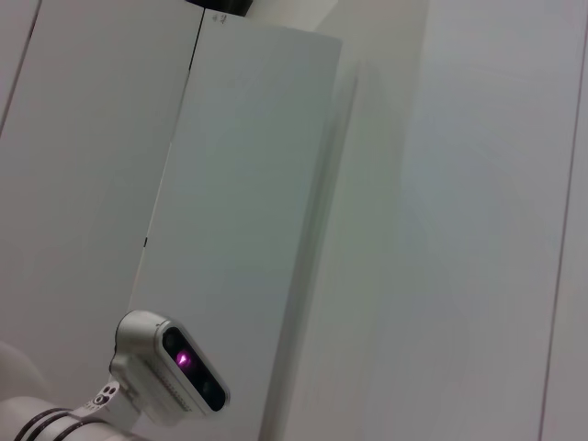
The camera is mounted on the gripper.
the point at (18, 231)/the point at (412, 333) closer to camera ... The point at (412, 333).
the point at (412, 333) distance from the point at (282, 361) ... 0.60 m.
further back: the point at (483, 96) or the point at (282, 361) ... The point at (282, 361).
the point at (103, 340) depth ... 1.37 m.
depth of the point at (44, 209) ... 1.37 m.
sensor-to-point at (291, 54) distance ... 1.49 m.
